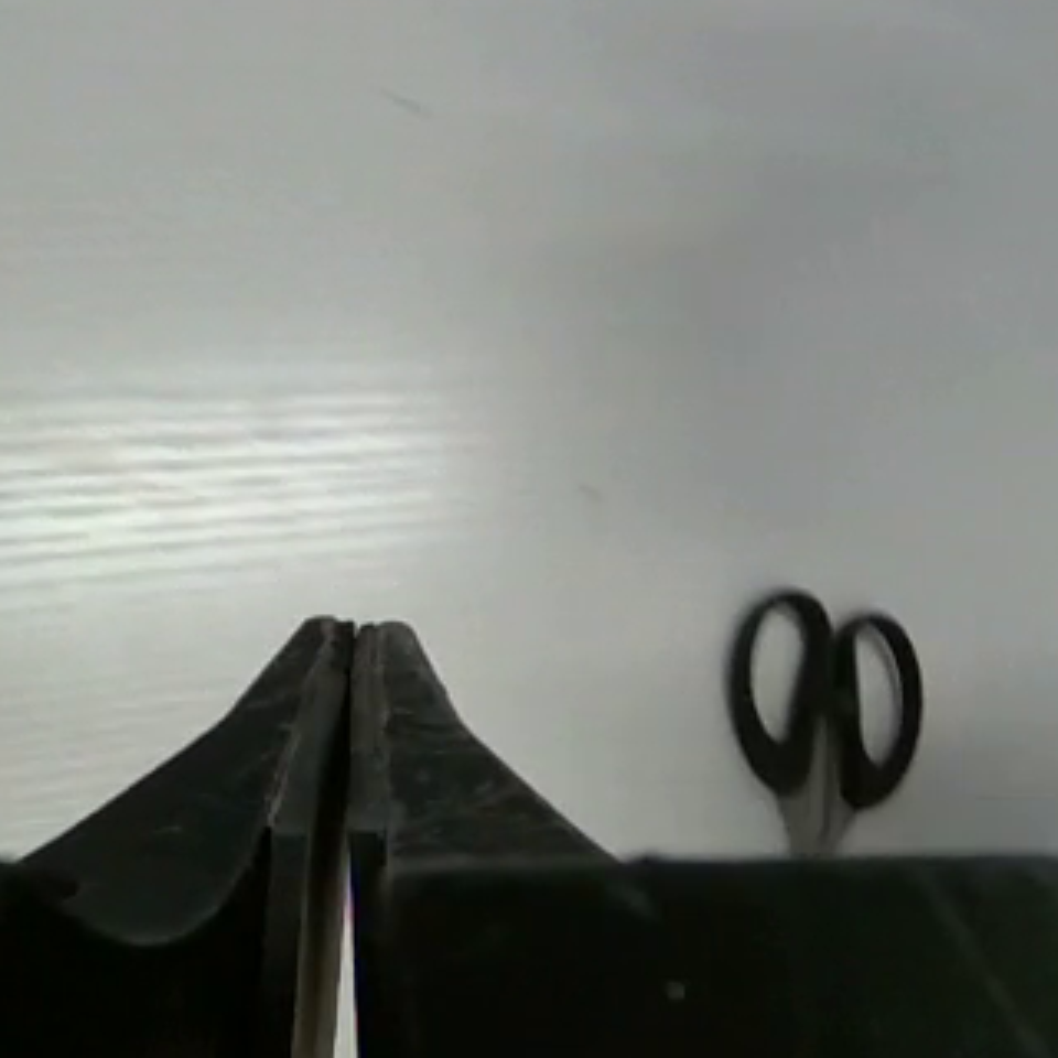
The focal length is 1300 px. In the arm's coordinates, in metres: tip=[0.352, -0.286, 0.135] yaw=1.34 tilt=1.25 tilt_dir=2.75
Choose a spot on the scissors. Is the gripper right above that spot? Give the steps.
Scissors: at (824, 772)
Spot straight below the gripper: (111, 766)
Offset right in the picture: about 0.178 m
Offset up in the picture: about 0.007 m
Picture right, in the arm's axes = (cos(yaw), sin(yaw)) = (cos(1.34), sin(1.34)) = (0.229, 0.973)
Picture up, in the arm's axes = (-sin(yaw), cos(yaw)) = (-0.973, 0.229)
Move = offset right * picture right + offset up * picture up = 0.178 * (0.229, 0.973) + 0.007 * (-0.973, 0.229) = (0.034, 0.175) m
Goal = tip + move = (0.352, -0.286) + (0.034, 0.175) = (0.386, -0.111) m
Distance to move = sqrt(0.034^2 + 0.175^2) = 0.178 m
Lined up (within 0.02 m)? 0.178 >= 0.02, so no
